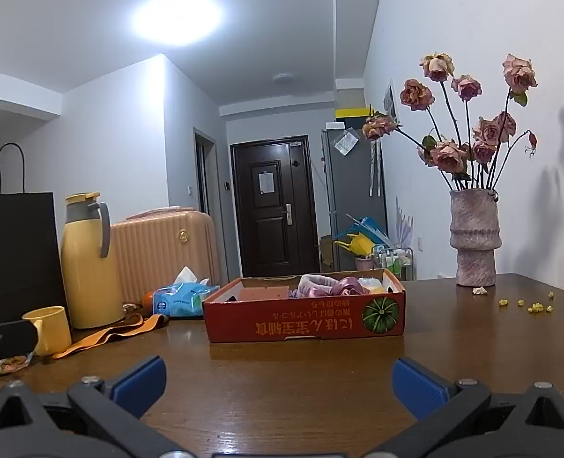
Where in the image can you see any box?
(303, 320)

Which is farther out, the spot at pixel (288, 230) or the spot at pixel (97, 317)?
spot at pixel (288, 230)

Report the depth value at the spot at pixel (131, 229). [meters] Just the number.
0.850

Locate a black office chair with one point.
Can't see any black office chair

